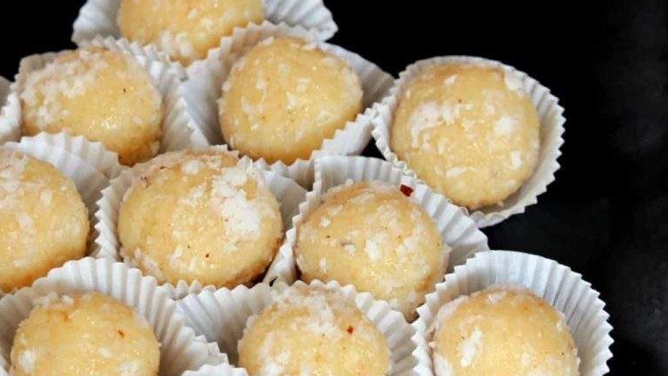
Could you tell me whether the round sweet ball at pixel (200,220) would fit into a gap 1.7 cm wide? Yes or no? -> no
